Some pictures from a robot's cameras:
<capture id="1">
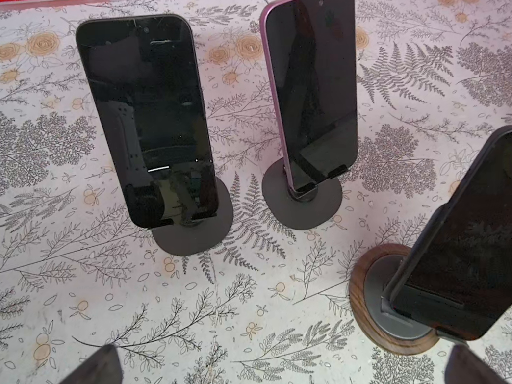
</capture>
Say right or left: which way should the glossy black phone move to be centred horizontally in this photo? right
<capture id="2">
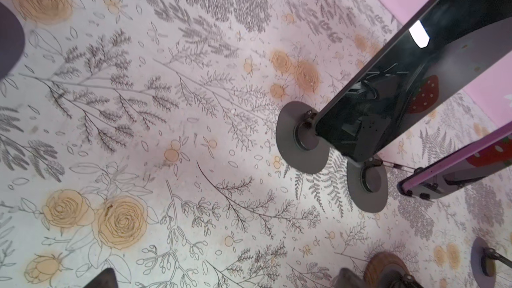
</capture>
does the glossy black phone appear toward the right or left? right
